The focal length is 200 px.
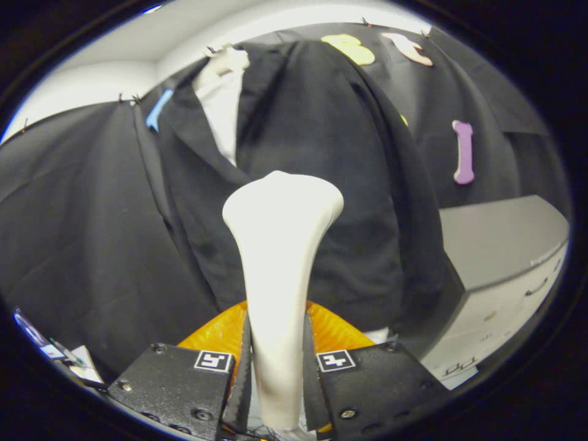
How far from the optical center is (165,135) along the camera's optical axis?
0.25 metres

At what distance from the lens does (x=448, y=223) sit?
1.104 feet

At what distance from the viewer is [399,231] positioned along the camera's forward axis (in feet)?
0.84

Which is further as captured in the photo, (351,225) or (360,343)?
(351,225)

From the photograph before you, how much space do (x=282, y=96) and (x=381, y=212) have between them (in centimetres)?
21.4

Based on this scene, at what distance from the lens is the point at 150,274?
0.63m

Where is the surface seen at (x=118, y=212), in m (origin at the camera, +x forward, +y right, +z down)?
(0.553, -0.700, -0.040)

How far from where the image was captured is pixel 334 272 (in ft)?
0.84

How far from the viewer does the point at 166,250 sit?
0.72 meters

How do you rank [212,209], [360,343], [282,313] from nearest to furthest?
1. [360,343]
2. [282,313]
3. [212,209]

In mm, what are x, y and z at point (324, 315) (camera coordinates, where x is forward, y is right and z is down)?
(108, 20, 67)

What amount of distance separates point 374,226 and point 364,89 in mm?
216

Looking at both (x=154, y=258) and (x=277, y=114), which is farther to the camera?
(x=154, y=258)

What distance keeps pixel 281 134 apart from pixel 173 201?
22.1 centimetres

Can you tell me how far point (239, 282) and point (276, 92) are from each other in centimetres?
33.9

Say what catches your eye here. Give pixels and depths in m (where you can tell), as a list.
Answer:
- pale grey cabinet (500, 264)
- white wall (90, 85)
- black cloth jacket (311, 154): 0.226 m
- cream-white plastic garment steamer (278, 245)

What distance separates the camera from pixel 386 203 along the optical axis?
9.19 inches

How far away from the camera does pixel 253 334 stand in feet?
0.31
